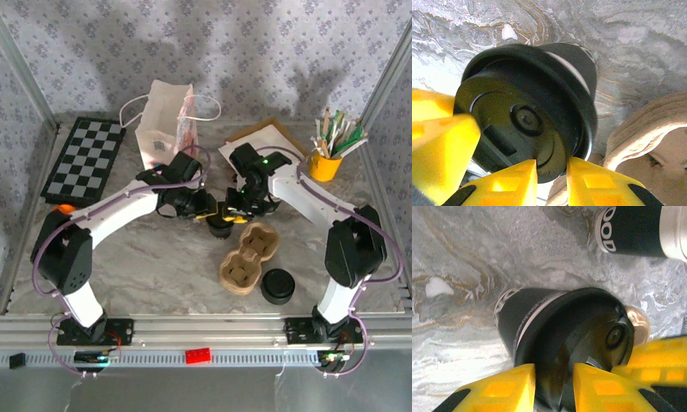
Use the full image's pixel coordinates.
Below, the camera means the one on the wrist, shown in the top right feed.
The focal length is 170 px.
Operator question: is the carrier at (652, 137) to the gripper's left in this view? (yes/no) no
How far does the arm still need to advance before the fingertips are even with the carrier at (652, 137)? 2.2 centimeters
